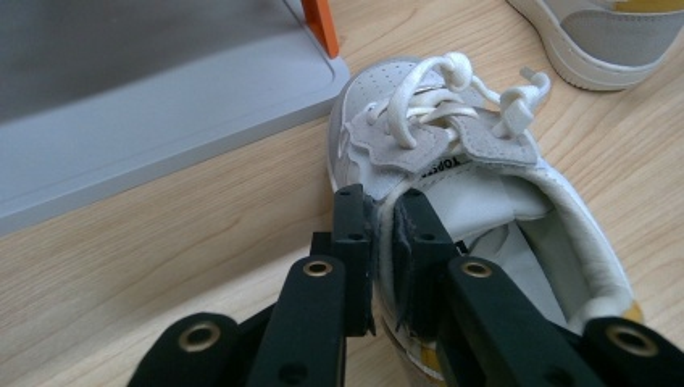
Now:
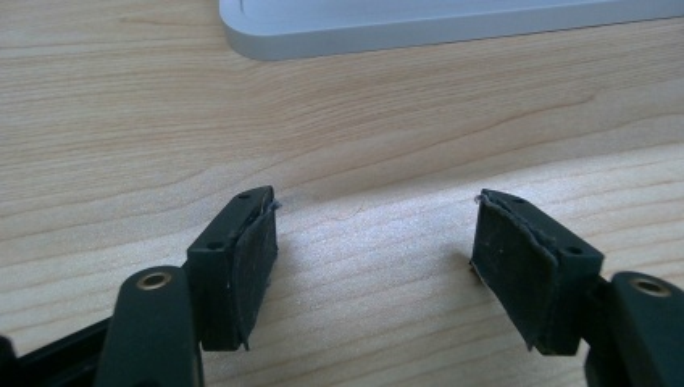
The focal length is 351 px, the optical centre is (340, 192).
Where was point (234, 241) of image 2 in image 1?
on the gripper
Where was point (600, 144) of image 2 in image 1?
[234, 269]
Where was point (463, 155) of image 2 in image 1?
[116, 313]
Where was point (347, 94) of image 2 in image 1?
[21, 274]
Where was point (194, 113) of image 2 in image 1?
out of view
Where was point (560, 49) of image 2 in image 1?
[223, 173]
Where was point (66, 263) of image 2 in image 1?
out of view
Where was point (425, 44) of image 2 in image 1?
[102, 198]
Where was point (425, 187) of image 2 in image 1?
[76, 357]
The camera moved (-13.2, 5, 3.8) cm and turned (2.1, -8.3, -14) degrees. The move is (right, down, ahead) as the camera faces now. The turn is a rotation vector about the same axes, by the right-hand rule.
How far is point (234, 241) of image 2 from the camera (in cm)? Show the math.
Same point in image 1: it moves with the camera, so can't triangulate
Estimated depth ≈ 6.9 cm
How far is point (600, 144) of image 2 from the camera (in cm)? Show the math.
Same point in image 1: (234, 269)
Lens distortion: small
Corrected for the turn = (234, 269) rotated by (-2.1, 8.3, 14) degrees = (270, 258)
Shift in x = 270 - 600 = -330 px
Pixels from centre = 270 - 340 = -70 px
Depth = (focal length * move right - pixels from centre * move ahead) / shift = (351 * (-13.2) - (-70) * 3.8) / (-330) = (-4633.2 - (-266)) / (-330) = -4367.2 / (-330) = 13.2 cm
